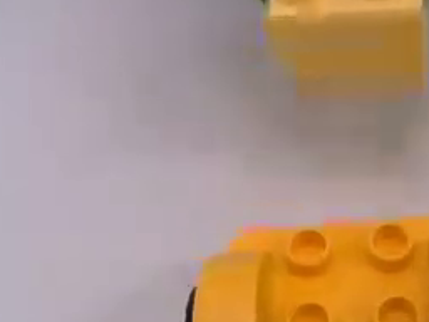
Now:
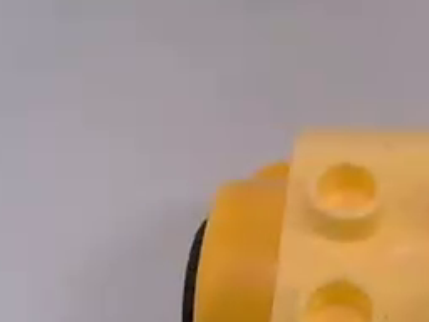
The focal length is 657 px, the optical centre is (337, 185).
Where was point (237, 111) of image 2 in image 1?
[219, 168]
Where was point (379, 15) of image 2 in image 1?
hidden
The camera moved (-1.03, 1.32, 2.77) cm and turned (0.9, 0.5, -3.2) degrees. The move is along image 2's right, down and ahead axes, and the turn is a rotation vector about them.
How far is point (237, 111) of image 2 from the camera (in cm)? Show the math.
Same point in image 1: (219, 168)
Lens distortion: small
Without the rotation = (219, 168) rotated by (-0.9, -0.5, 3.2) degrees = (214, 172)
Parallax in y = 172 - 111 = 61 px
Pixels from centre = 172 - 185 = -13 px
Depth = (focal length · move down - pixels from centre · move ahead) / parallax = (657 · 1.32 - (-13) · 2.77) / 61 = (867.24 - (-36.01)) / 61 = 903.25 / 61 = 14.8 cm
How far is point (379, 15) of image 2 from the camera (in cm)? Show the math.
Same point in image 1: hidden, so can't triangulate
Depth by eye ≈ 16.9 cm
